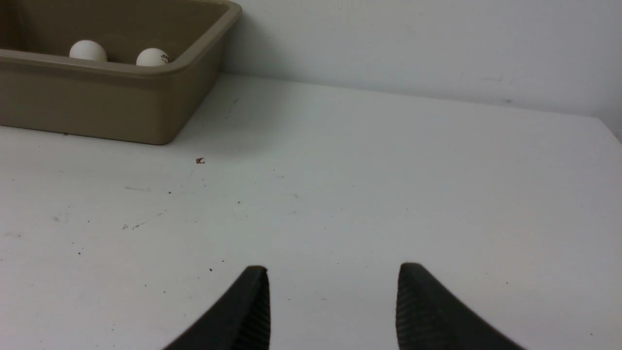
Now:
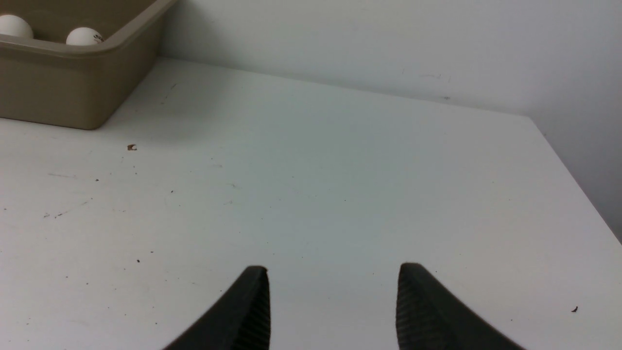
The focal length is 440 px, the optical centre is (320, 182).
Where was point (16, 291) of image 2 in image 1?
[100, 298]
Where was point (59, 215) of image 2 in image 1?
[136, 226]
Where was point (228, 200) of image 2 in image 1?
[291, 210]
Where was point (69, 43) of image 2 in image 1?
[139, 63]
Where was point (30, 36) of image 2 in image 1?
[104, 59]
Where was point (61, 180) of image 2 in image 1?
[137, 193]
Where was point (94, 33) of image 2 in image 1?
[161, 53]
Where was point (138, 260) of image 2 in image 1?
[210, 269]
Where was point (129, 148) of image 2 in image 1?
[197, 161]
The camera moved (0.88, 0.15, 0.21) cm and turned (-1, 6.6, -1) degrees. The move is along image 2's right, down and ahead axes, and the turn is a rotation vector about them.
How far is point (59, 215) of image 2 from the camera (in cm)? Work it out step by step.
Match in image 1: (136, 226)
Lens distortion: small
Without the rotation = (136, 226) rotated by (1, -6.6, 1) degrees = (73, 217)
Parallax in x = 73 − 59 = 14 px
Pixels from centre = 73 − 320 = -247 px
Depth = (focal length × move right − pixels from centre × move ahead) ÷ parallax = (440 × 0.88 − (-247) × 0.21) ÷ 14 = (387.2 − (-51.87)) ÷ 14 = 439.07 ÷ 14 = 31.4 cm
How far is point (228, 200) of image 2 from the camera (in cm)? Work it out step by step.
Match in image 1: (291, 210)
Lens distortion: small
Without the rotation = (291, 210) rotated by (1, -6.6, 1) degrees = (239, 202)
Parallax in x = 239 − 228 = 11 px
Pixels from centre = 239 − 320 = -81 px
Depth = (focal length × move right − pixels from centre × move ahead) ÷ parallax = (440 × 0.88 − (-81) × 0.21) ÷ 11 = (387.2 − (-17.01)) ÷ 11 = 404.21 ÷ 11 = 36.7 cm
